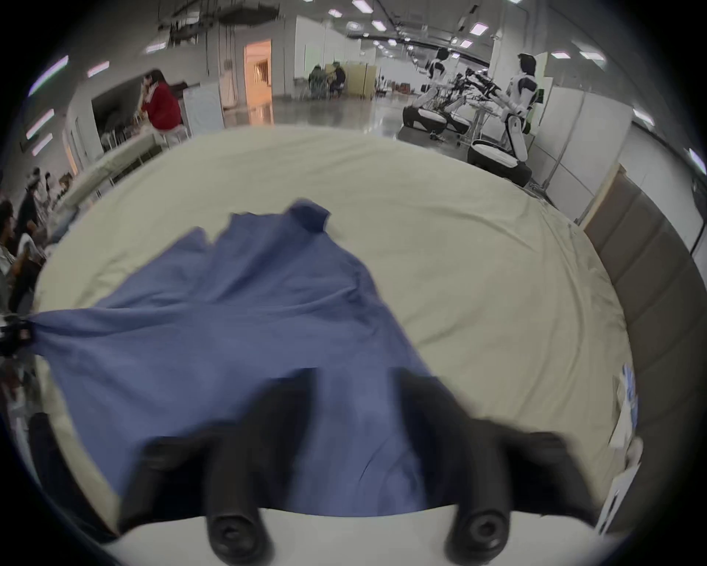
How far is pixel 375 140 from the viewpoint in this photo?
1.621 ft

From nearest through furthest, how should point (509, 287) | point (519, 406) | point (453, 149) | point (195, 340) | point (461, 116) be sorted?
point (195, 340)
point (519, 406)
point (509, 287)
point (453, 149)
point (461, 116)

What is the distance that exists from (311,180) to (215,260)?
22.8 cm

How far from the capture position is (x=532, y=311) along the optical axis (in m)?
0.229

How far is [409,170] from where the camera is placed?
1.308ft

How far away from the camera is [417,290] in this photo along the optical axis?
21.8 centimetres

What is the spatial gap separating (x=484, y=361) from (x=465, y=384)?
0.036 meters

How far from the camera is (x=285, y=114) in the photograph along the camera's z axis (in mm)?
2428

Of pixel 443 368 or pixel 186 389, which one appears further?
pixel 443 368

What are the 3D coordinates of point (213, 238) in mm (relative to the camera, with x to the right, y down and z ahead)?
(-172, -55, 217)

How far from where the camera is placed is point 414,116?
2518 millimetres

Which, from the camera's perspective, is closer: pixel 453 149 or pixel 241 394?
pixel 241 394

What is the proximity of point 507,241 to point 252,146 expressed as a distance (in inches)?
23.20

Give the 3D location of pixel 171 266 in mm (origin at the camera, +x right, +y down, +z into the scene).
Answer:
(-171, -16, 147)

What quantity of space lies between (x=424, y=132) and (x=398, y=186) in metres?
3.132

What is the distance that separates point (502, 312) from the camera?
0.220 m

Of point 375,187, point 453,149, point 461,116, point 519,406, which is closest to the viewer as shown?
point 519,406

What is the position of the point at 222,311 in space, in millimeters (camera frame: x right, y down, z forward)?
(-97, 21, 136)

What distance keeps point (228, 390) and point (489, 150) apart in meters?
2.416

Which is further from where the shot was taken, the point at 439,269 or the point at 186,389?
the point at 439,269

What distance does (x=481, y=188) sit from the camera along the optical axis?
433 mm

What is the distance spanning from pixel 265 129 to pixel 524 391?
2.648 feet

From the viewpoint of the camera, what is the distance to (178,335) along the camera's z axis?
11.9 centimetres
